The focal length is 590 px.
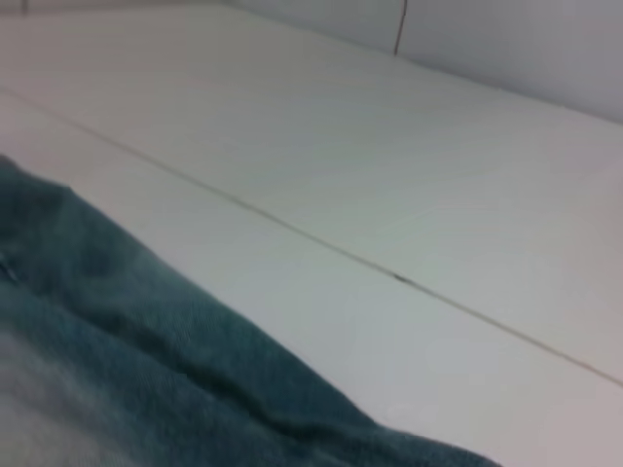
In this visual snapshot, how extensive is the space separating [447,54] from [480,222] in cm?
46.4

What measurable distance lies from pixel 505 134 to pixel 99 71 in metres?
0.446

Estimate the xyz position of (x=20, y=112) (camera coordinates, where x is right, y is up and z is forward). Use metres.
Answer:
(-0.253, 0.105, 0.507)

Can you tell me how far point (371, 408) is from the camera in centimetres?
25.9

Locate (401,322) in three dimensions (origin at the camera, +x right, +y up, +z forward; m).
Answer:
(0.045, -0.047, 0.318)

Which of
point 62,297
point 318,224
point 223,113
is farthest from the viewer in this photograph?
point 223,113

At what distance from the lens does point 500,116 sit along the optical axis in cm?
72.4

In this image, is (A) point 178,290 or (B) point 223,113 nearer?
(A) point 178,290

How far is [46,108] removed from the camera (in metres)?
0.520

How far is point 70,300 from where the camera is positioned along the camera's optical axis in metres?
0.281

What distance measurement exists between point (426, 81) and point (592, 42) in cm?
20.9

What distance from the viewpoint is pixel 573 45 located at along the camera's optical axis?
29.55 inches

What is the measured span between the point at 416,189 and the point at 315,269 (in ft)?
0.541

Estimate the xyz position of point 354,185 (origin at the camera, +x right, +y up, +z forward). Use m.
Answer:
(0.030, 0.040, 0.471)

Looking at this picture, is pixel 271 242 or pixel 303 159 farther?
pixel 303 159

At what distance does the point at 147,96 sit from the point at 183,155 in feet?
0.483

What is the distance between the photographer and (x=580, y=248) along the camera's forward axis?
0.432m

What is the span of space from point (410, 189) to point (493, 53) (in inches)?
16.41

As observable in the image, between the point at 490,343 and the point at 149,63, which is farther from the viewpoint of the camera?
the point at 149,63

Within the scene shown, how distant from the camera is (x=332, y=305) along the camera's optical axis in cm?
32.2

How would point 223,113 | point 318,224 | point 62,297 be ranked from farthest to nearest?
point 223,113 > point 318,224 > point 62,297

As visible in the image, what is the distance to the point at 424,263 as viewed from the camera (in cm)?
37.7

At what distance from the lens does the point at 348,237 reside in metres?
0.392
